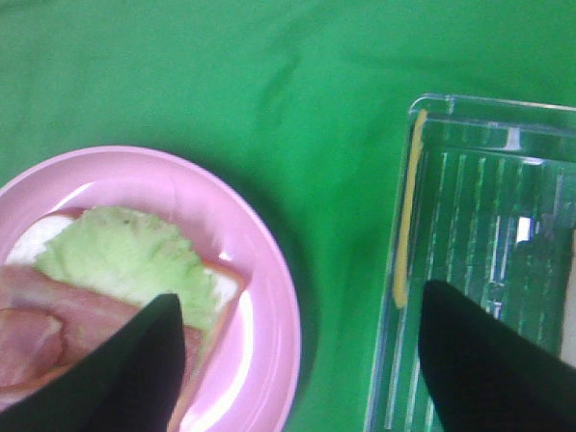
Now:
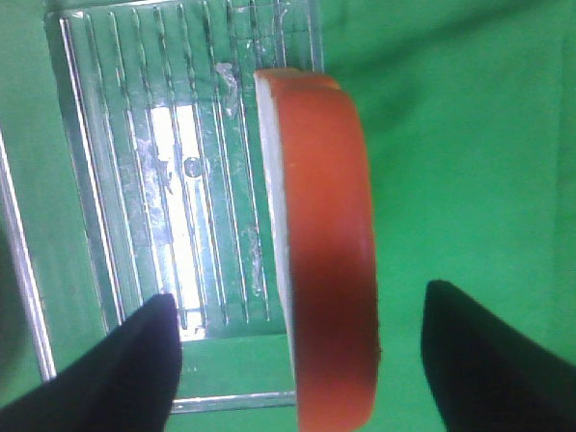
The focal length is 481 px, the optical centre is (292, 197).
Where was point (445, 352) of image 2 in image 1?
on the gripper
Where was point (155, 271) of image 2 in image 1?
hidden
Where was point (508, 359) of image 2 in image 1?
on the gripper
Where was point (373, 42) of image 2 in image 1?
out of view
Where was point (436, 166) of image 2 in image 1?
out of view
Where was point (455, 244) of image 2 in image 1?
out of view
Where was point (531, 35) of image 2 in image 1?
out of view
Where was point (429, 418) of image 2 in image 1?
out of view
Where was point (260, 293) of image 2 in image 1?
hidden
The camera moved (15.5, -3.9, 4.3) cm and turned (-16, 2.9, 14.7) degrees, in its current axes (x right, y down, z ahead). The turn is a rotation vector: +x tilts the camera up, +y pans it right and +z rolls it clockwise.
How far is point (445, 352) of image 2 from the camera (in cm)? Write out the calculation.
Same point in image 1: it moves with the camera, so can't triangulate
Depth ~ 10.5 cm
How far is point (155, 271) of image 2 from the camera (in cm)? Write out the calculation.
Same point in image 1: hidden, so can't triangulate
Depth ~ 25.7 cm
